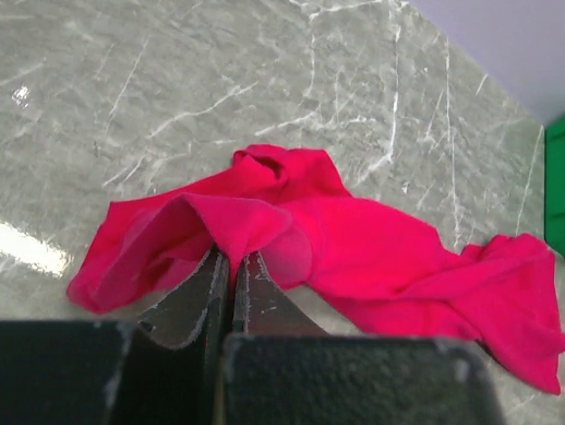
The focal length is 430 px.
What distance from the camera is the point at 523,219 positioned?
62.4 cm

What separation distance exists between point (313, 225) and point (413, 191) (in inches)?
7.68

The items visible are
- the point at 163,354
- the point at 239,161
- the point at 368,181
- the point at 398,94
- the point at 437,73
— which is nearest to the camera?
the point at 163,354

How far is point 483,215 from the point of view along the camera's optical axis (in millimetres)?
572

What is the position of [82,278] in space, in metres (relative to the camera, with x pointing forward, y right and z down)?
(0.271, -0.130, 0.043)

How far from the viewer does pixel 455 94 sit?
60.7 cm

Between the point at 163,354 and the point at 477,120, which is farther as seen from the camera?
the point at 477,120

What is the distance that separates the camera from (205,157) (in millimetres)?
363

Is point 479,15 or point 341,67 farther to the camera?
point 479,15

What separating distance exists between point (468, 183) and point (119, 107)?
1.466ft

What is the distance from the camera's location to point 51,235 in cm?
28.2

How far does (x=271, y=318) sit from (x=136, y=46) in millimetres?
336

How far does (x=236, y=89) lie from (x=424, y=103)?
28.2 centimetres

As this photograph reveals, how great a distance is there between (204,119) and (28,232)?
0.169m

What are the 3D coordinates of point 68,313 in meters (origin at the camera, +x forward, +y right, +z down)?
(0.277, -0.143, 0.067)

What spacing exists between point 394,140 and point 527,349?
28.8 cm

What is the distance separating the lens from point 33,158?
11.27 inches

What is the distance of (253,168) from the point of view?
339mm

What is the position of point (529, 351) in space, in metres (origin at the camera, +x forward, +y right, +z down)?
(0.518, 0.288, 0.162)

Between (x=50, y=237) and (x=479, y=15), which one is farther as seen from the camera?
(x=479, y=15)

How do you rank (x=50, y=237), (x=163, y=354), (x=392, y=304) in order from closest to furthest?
(x=163, y=354) < (x=50, y=237) < (x=392, y=304)

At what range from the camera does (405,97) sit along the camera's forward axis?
21.30 inches

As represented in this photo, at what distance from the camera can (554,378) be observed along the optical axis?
544 millimetres
